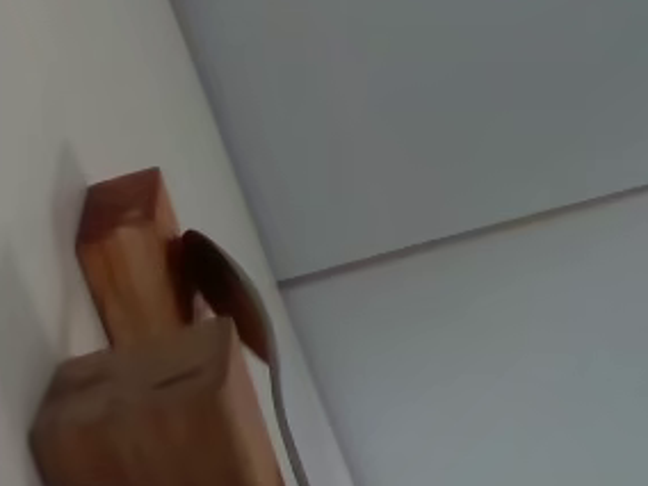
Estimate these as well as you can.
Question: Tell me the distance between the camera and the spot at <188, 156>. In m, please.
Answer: 0.464 metres

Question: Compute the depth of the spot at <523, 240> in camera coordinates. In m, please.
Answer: 0.645 metres

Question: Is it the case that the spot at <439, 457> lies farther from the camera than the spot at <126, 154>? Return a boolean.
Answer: true

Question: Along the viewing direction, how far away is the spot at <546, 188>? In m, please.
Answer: 0.623 metres

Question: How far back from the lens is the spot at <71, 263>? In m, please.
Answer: 0.253 metres

